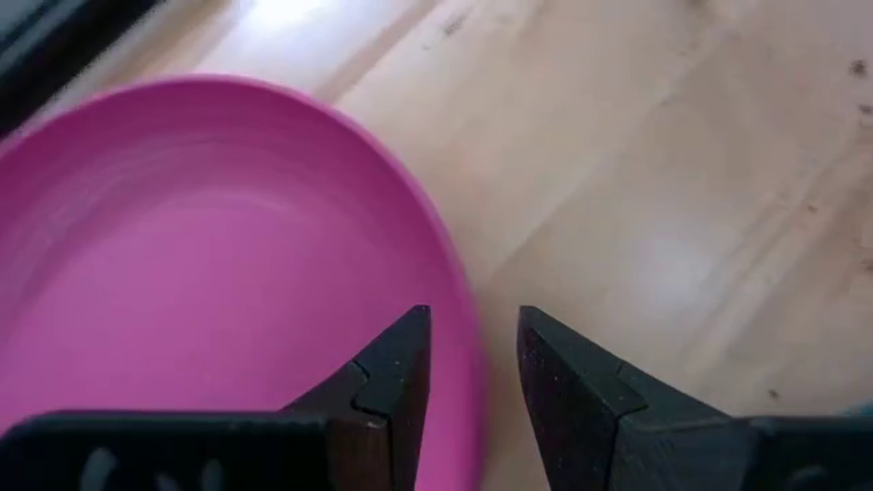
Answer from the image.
Operator: Alignment to the magenta pink plate @ <225, 239>, two components please: lateral and vertical. (in mm)
Robot: 82 millimetres to the left / 8 millimetres up
Operator: Along the approach axis only, how far from the fingertips to the magenta pink plate @ <225, 239> in mm?
Robot: roughly 44 millimetres
